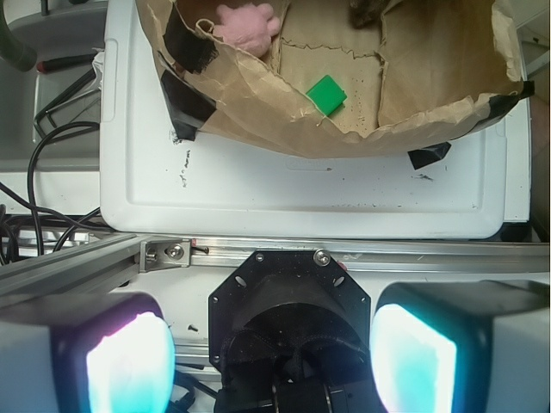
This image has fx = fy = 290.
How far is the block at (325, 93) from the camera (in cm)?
27.2
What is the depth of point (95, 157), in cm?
31.1
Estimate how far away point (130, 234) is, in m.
0.289
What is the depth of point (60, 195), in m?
0.303
